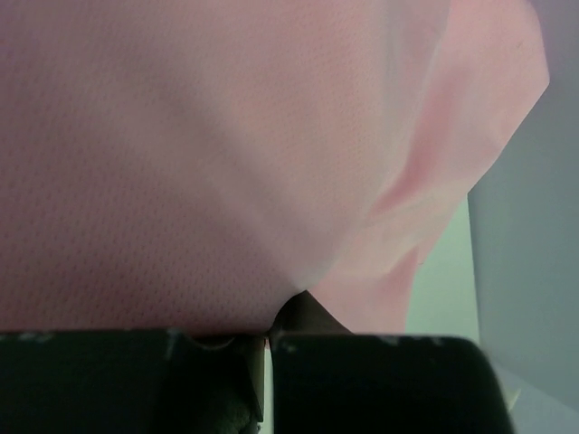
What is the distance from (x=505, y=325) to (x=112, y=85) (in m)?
0.601

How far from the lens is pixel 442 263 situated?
1.120 feet

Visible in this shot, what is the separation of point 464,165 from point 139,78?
177mm

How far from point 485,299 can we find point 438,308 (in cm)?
15.5

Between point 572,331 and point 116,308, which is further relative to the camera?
point 572,331

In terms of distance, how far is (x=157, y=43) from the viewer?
0.296 ft

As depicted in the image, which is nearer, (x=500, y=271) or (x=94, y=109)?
(x=94, y=109)

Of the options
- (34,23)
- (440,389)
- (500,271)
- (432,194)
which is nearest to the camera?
(440,389)

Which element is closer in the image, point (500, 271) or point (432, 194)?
point (432, 194)

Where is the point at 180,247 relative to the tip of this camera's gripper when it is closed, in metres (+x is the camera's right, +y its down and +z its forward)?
(-0.021, -0.011, -0.063)

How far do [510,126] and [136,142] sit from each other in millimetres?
207

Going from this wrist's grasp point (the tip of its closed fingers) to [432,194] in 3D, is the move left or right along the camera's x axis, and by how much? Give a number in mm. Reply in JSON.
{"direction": "right", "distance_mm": 84}

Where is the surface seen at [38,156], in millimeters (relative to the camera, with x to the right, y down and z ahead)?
(-53, -14, 75)

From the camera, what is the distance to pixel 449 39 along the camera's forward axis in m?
0.165

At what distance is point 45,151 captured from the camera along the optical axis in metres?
0.076

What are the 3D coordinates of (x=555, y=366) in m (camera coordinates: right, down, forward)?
(0.403, 0.219, 0.528)

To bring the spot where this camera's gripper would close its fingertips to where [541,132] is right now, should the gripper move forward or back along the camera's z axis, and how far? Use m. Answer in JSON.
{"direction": "forward", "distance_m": 0.076}

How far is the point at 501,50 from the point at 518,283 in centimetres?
30.8

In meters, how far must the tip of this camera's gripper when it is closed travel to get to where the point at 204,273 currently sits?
0.064

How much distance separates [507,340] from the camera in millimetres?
571

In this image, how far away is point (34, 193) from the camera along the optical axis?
0.075 meters

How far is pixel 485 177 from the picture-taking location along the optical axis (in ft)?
0.968

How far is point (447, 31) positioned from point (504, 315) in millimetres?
464

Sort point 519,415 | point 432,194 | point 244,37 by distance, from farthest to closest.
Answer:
point 519,415, point 432,194, point 244,37

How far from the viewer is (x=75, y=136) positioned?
7.9 centimetres

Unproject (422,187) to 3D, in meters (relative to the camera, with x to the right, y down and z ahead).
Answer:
(0.070, -0.017, 0.184)

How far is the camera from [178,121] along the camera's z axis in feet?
0.307
